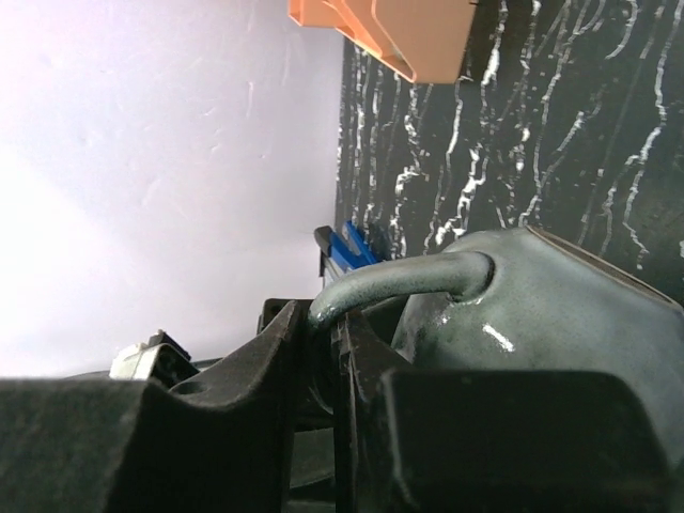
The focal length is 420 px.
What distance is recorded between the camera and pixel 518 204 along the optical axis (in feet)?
1.03

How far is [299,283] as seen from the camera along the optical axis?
2.938 feet

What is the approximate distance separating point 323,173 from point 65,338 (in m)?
0.59

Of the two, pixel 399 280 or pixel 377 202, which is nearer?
pixel 399 280

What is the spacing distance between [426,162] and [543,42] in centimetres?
17.3

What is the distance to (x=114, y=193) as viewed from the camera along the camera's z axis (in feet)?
2.29

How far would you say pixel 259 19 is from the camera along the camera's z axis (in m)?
0.63

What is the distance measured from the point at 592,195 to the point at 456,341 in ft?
0.58

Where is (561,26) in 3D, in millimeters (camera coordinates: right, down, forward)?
(138, -148, 262)

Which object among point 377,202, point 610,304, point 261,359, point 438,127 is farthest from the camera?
point 377,202

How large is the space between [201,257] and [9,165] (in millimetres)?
323

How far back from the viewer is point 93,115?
2.075ft

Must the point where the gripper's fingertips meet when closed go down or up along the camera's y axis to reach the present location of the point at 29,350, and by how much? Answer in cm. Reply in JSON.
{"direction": "down", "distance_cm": 15.5}

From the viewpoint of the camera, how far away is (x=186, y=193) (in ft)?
2.40

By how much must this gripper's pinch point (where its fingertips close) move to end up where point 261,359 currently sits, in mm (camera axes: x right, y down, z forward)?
(-9, 4, -61)

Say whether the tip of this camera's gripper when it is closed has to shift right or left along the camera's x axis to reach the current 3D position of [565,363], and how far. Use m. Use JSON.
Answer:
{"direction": "right", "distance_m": 0.071}

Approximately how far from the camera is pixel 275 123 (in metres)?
0.72

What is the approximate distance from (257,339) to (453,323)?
66 millimetres

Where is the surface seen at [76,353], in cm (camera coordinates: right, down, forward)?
(-53.0, 18.5, 82.8)

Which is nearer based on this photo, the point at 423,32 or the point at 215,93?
the point at 423,32

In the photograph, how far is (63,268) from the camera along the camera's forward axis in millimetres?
736

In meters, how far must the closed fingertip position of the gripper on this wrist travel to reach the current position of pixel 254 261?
0.71

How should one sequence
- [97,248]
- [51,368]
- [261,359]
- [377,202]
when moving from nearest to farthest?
1. [261,359]
2. [377,202]
3. [97,248]
4. [51,368]

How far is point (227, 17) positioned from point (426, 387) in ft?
2.34

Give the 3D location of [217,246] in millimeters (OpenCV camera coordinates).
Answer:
(-238, -27, 799)

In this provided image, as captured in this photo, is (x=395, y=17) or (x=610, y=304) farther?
(x=395, y=17)

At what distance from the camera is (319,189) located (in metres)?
0.80
